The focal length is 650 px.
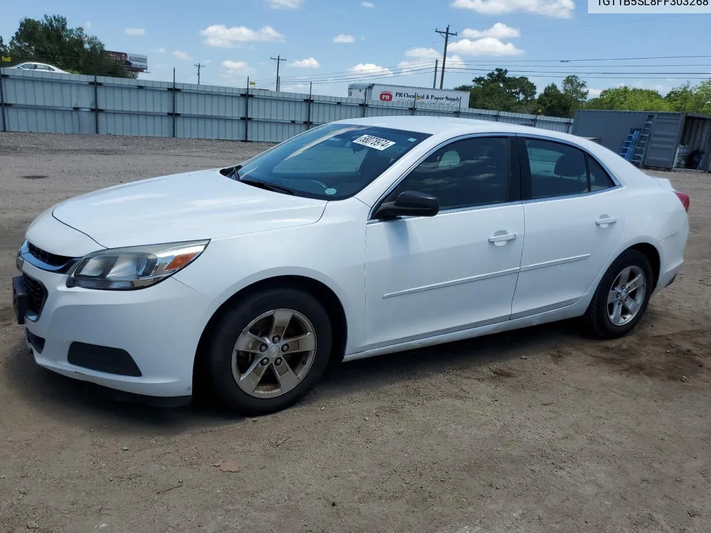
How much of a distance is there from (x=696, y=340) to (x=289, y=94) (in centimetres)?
2274

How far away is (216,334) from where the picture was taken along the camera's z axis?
326 centimetres

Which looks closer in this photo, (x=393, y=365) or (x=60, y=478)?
(x=60, y=478)

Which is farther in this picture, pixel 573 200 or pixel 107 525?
pixel 573 200

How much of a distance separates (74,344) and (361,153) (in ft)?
6.87

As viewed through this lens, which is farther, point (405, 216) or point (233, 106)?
point (233, 106)

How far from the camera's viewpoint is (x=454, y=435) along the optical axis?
3.55 m

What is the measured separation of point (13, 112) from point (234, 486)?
2216 centimetres

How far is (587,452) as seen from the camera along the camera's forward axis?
349cm

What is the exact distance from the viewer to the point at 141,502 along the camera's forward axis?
109 inches

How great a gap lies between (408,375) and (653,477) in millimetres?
1580

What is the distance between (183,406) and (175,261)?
91cm

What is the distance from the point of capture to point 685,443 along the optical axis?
367 centimetres

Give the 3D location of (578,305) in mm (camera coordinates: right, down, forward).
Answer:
(1678, 292, 4889)

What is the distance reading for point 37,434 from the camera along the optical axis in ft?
10.6

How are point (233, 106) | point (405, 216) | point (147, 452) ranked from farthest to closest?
point (233, 106), point (405, 216), point (147, 452)

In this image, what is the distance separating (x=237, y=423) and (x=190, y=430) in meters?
0.25

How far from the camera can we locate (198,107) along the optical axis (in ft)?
81.6

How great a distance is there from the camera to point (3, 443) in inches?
123

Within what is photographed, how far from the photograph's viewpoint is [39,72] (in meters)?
21.7

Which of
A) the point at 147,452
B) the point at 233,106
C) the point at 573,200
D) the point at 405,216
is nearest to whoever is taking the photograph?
the point at 147,452

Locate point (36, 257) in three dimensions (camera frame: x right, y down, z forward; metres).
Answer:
(-1.68, -0.05, 3.41)

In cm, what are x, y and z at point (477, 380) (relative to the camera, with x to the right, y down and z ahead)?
(81, 75, 431)
